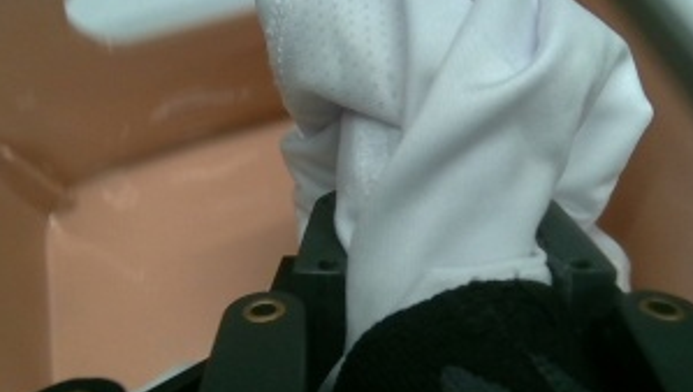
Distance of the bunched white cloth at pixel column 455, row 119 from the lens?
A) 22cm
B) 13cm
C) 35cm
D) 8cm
D) 8cm
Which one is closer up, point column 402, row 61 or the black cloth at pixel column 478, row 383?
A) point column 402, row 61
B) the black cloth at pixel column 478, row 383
B) the black cloth at pixel column 478, row 383
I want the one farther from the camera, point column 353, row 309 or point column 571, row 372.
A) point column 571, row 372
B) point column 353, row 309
B) point column 353, row 309
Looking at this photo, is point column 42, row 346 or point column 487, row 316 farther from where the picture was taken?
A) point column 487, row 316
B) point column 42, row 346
B) point column 42, row 346
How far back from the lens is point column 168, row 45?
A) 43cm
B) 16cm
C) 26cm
B) 16cm
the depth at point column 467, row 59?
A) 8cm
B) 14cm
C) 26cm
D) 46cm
A) 8cm
